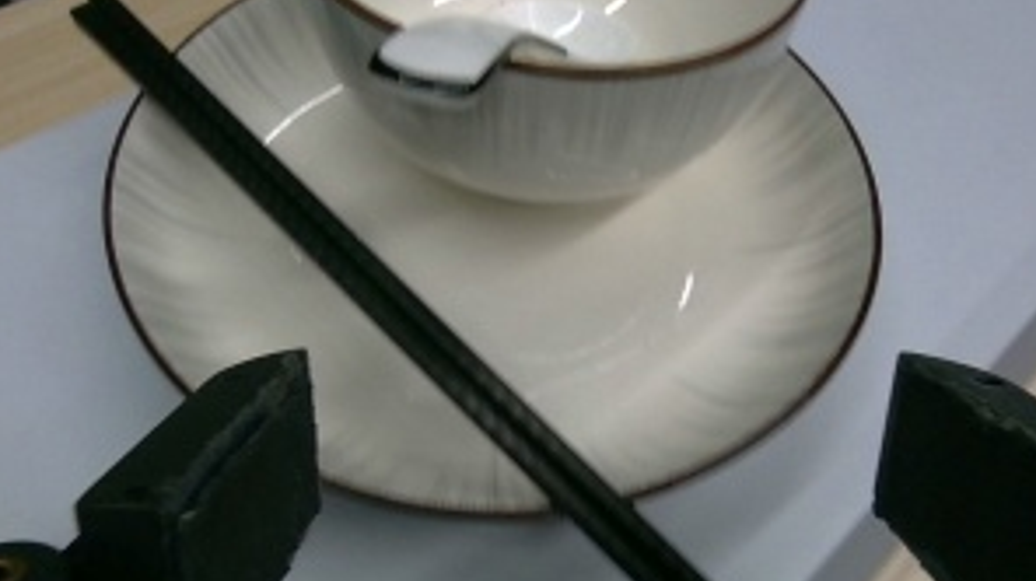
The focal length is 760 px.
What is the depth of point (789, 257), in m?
0.193
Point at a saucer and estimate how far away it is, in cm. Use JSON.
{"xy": [663, 309], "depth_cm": 19.3}
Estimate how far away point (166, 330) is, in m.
0.156
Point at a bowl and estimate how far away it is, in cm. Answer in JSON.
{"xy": [533, 12], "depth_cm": 20.7}
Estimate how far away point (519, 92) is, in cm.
13.9
